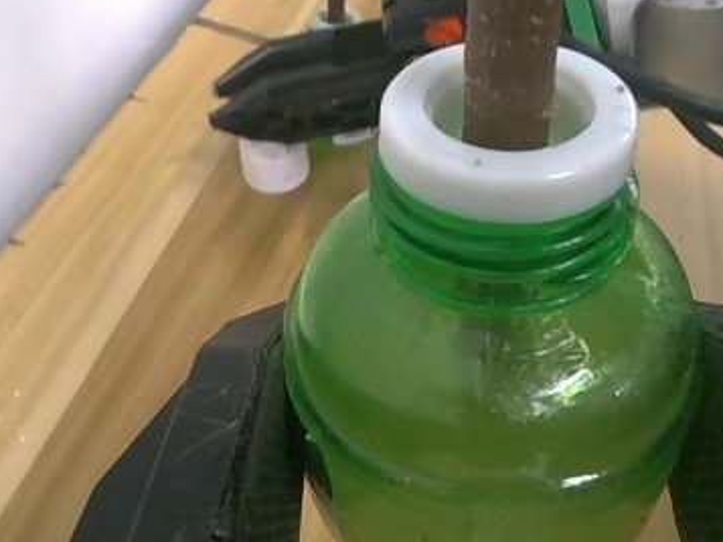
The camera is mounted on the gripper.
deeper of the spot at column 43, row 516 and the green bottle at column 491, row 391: The spot at column 43, row 516.
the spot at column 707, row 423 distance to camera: 0.077 metres.
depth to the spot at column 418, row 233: 0.064 metres.
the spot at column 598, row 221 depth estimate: 0.062 metres.
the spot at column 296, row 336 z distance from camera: 0.078 metres.
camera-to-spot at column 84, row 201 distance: 0.331 metres.
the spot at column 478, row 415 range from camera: 0.068 metres.
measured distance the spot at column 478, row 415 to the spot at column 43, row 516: 0.210 metres.
